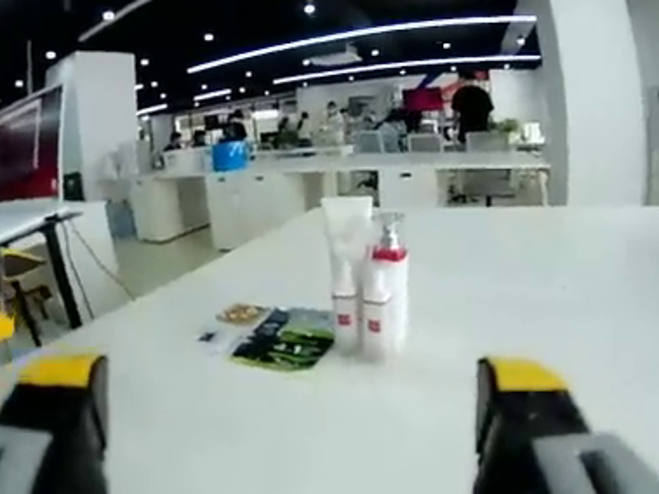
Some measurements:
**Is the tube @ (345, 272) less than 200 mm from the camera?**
nope

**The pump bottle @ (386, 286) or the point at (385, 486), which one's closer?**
The point at (385, 486) sits closer.

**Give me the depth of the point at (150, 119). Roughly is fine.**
Approximately 4732 mm.

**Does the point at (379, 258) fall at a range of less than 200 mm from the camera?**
nope

